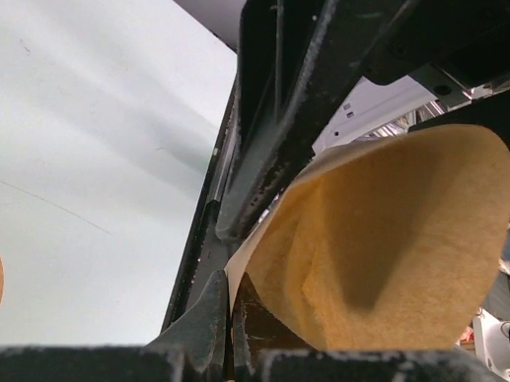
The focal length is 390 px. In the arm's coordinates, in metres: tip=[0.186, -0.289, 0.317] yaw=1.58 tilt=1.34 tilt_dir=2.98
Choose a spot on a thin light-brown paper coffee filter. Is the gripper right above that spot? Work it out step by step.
Thin light-brown paper coffee filter: at (374, 255)
Where the gripper would land: (231, 278)
Gap right in the image: about 0.016 m
Gap up in the image: about -0.002 m
Image right, in the arm's axes = (cos(yaw), sin(yaw)) = (cos(1.58), sin(1.58)) = (-0.009, 1.000)
Image up, in the arm's axes = (-sin(yaw), cos(yaw)) = (-1.000, -0.009)
Move = gap right * image right + gap up * image up = 0.016 * (-0.009, 1.000) + (-0.002) * (-1.000, -0.009) = (0.002, 0.016) m
New position = tip + move = (0.186, -0.289) + (0.002, 0.016) = (0.188, -0.273) m
Distance to move = sqrt(0.002^2 + 0.016^2) = 0.016 m
Lined up (within 0.02 m)? 0.016 < 0.02, so yes
